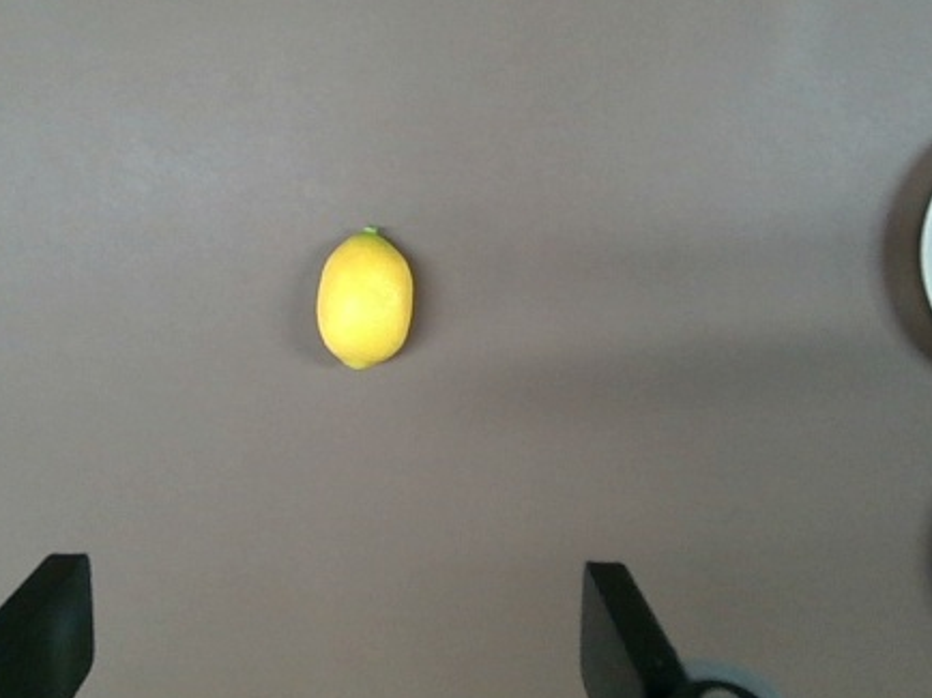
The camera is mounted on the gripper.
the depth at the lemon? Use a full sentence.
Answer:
The distance from the camera to the lemon comes out to 52.2 centimeters.
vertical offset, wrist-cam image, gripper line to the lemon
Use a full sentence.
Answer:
Looking through the wrist camera, the vertical separation between the gripper's forward line and the lemon is 2.4 centimeters up.
